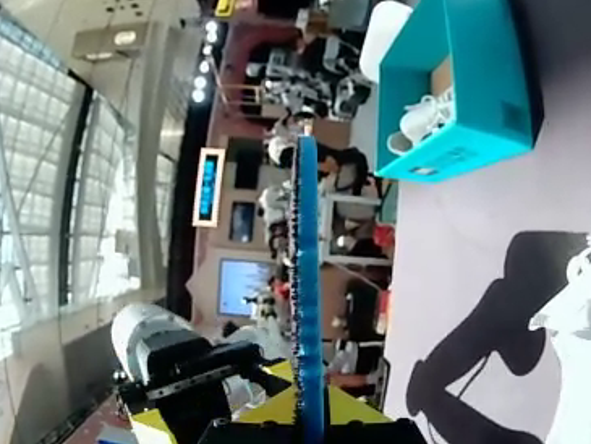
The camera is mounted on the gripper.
From the camera, how far is the surface at (165, 287) (m)? -> 6.96m.
In this photo, does the insole at pixel (306, 255) lie less than 0.2m from the point the shot was taken from? (Y/N) -> Y.
Given the surface at (97, 99) and the surface at (434, 88), return the one closer to the camera. -> The surface at (434, 88).
